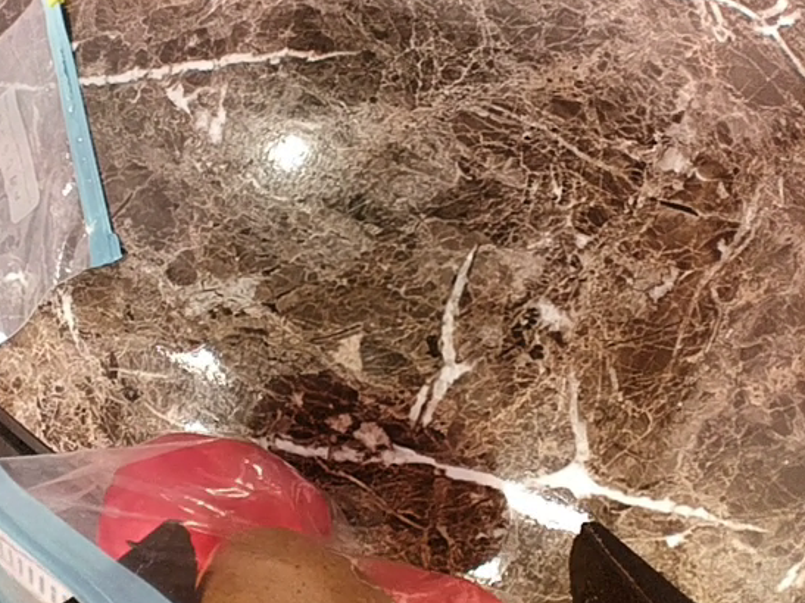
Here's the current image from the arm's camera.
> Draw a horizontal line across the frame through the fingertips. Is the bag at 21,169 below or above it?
The bag at 21,169 appears above the fingertips in the frame.
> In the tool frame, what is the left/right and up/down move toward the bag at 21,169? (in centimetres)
Move the gripper 21.0 centimetres to the left and 5.4 centimetres up.
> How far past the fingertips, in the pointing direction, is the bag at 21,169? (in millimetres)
Estimated 180 millimetres.
